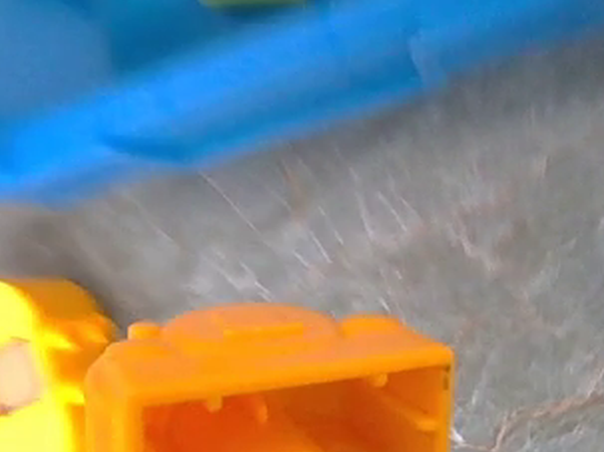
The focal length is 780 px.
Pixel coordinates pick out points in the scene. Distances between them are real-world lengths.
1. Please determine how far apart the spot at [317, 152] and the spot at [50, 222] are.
0.093 m
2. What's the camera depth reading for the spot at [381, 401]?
0.077 m
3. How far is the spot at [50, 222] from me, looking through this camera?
0.249 m
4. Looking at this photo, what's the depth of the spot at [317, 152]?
0.218 m
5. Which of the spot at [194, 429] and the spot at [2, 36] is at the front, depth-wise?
the spot at [194, 429]
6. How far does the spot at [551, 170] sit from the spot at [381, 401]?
0.134 m
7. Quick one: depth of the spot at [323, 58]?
0.161 m
